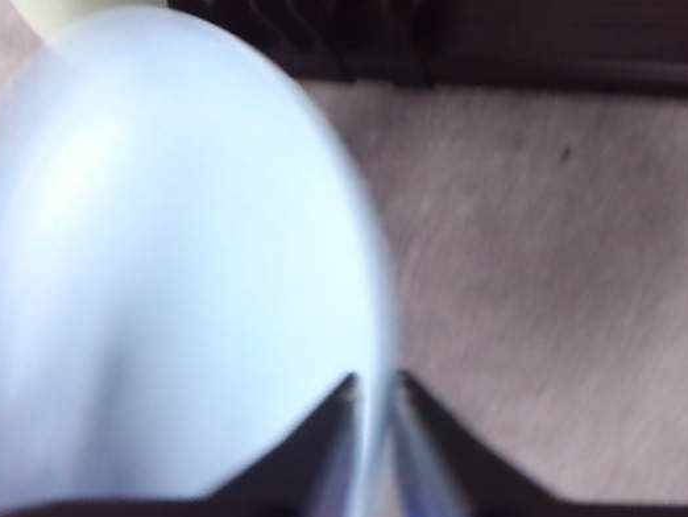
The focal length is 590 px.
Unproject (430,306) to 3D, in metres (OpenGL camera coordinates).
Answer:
(0.046, -0.026, -0.315)

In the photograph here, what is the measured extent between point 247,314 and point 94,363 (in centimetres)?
5.5

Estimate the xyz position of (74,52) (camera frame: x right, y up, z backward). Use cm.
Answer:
(-8.4, 6.4, -19.3)

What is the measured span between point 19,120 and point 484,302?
0.214m

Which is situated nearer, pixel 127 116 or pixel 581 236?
pixel 127 116

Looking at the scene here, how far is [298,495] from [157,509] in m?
0.026

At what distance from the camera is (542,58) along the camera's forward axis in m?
0.288

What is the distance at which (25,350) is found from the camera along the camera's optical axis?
19.2 centimetres

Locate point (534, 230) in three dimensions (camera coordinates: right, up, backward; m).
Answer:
(0.096, 0.014, -0.294)

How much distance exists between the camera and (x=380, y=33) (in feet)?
1.055

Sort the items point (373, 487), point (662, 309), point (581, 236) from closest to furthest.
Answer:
point (373, 487)
point (662, 309)
point (581, 236)

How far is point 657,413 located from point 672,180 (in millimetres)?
106

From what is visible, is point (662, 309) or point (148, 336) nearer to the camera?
point (148, 336)

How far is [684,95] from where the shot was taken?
0.866 ft

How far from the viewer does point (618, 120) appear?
283 millimetres

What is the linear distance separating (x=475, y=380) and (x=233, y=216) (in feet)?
0.581

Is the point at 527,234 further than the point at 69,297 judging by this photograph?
Yes

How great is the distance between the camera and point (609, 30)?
0.285 m

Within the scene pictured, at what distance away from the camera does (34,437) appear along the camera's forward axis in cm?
18.6

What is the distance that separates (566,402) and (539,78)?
0.158m

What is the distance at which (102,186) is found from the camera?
0.189 m

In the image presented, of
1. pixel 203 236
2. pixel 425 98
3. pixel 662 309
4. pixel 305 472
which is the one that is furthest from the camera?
pixel 425 98

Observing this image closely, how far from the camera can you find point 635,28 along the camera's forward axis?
0.278 meters
